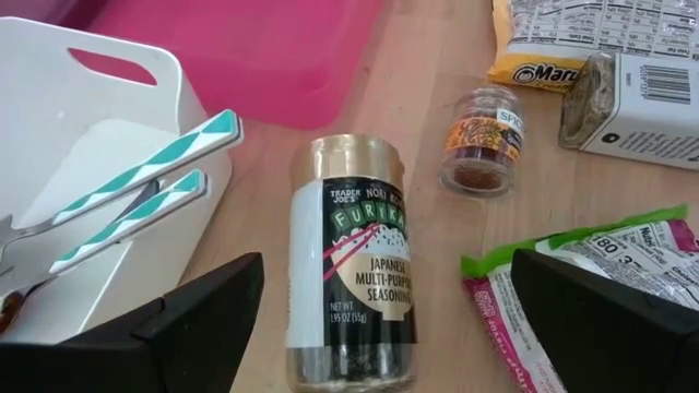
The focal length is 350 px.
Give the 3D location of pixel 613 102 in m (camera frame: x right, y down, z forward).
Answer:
(0.136, -0.051, 0.182)

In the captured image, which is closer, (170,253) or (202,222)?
(170,253)

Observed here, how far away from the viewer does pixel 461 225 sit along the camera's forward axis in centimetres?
20.5

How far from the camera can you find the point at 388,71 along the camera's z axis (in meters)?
0.26

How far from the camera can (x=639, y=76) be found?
0.602ft

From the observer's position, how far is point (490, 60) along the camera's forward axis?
0.817 feet

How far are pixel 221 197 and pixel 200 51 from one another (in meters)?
0.14

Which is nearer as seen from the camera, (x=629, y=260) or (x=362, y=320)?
(x=362, y=320)

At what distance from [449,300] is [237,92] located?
17.1cm

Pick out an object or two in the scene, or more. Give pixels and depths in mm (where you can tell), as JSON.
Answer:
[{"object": "spoons", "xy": [142, 197]}, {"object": "small spice jar", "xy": [480, 142], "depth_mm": 181}, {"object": "furikake jar", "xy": [355, 262], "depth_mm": 144}, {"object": "green noodle pack", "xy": [612, 262], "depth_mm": 159}, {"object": "white bin", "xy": [66, 142], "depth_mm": 244}]

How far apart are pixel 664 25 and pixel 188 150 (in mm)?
263

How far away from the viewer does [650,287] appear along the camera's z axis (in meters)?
0.14

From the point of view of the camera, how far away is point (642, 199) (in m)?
0.20

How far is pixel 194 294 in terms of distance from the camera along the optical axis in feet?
0.25

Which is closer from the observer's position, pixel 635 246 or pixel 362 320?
pixel 362 320

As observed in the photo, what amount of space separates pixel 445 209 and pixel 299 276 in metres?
0.10

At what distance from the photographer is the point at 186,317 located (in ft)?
0.22

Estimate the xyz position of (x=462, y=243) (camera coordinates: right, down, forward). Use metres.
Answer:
(0.063, 0.025, 0.201)
